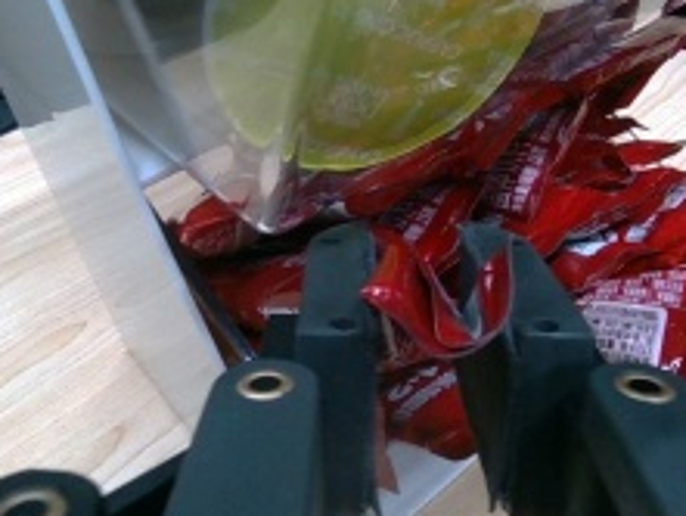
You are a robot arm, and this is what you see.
Point to a crumpled red packet. 436,306
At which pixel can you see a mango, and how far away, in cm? I'd need a view that shows the mango, and this one doesn't.
